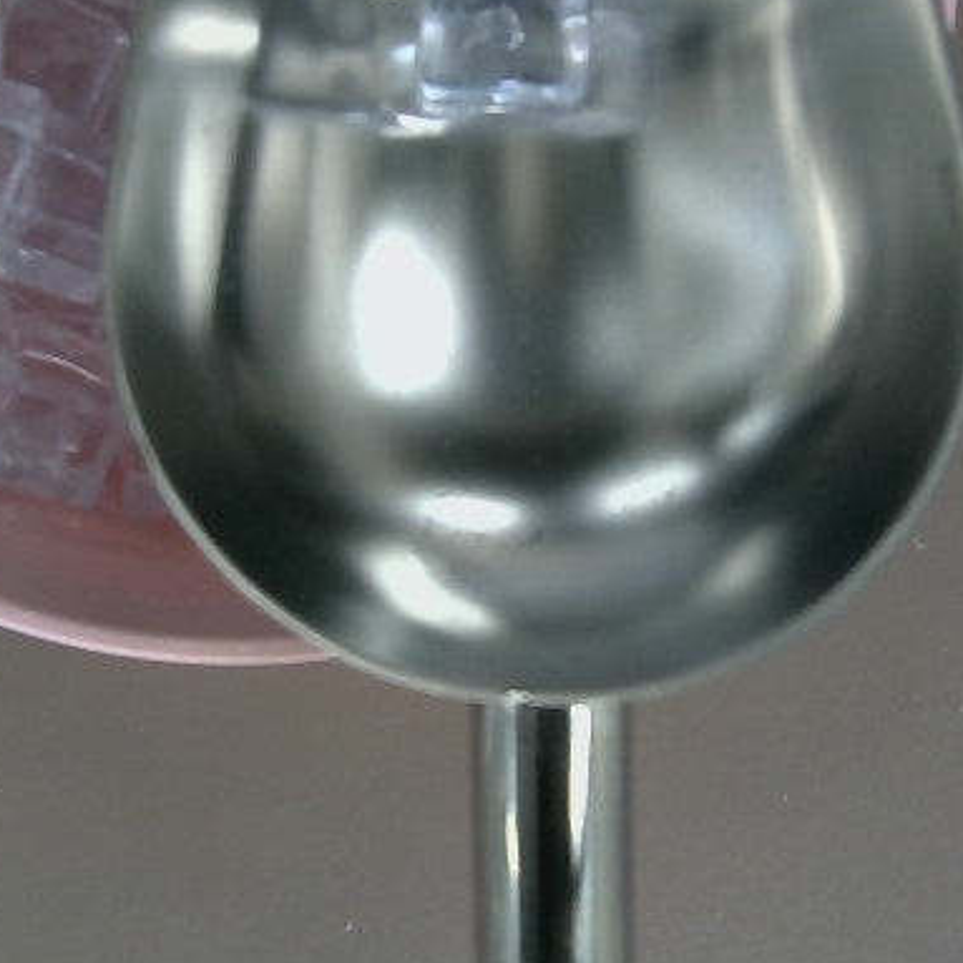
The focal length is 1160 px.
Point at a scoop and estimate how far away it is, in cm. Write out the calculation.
Location: (541, 383)
Edge pixels: (169, 490), (926, 490)
Size in pixels = 926 - 169 = 757 px
Physical size ≈ 8.4 cm
Depth = focal length · physical size / size in pixels = 1160 · 8.4 / 757 = 12.9 cm
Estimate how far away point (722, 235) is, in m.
0.134
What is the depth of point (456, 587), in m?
0.124
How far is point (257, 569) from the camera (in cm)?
12.5
